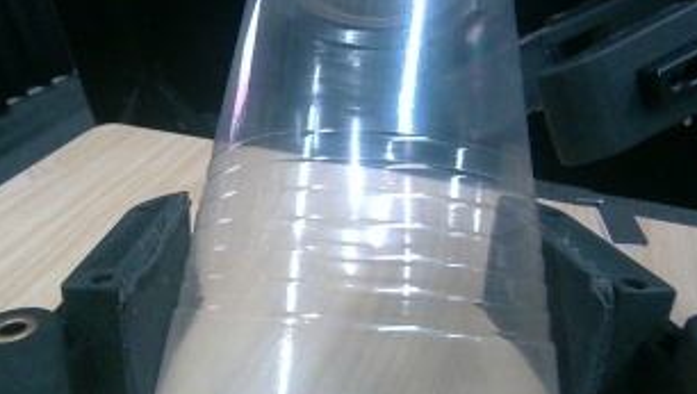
Not the pixel distance, the real one: how far is the point at (372, 1) from the point at (638, 137) (metres)? Tell me briefly.
Answer:
Close to 0.081 meters.
What's the camera depth reading for the point at (638, 137) (metres)? Tell me briefly.
Answer:
About 0.120 meters.
how far away is the point at (3, 263) from the camera in this shot
Measure in metres. Tell me briefly.
Answer:
Close to 0.343 meters.
Which has the lower depth value, the point at (372, 1) or the point at (190, 169)? Answer in a sentence.
Answer:
That's the point at (372, 1).
Say whether the point at (335, 133) is located less than 0.03 meters from the camera that shot this. True or false?
Answer:
false
Please tell me the depth of the point at (338, 144) as seen from the camera. Measure in metres. Tell me briefly.
Answer:
Close to 0.063 meters.
depth from camera for the point at (7, 46)
Measure in metres. Tell me briefly.
Answer:
Approximately 1.953 meters.
how far is the point at (190, 169) from the point at (335, 133) in real life
Measure in metres. Tell me briefly.
Answer:
Around 0.406 meters, point to point.
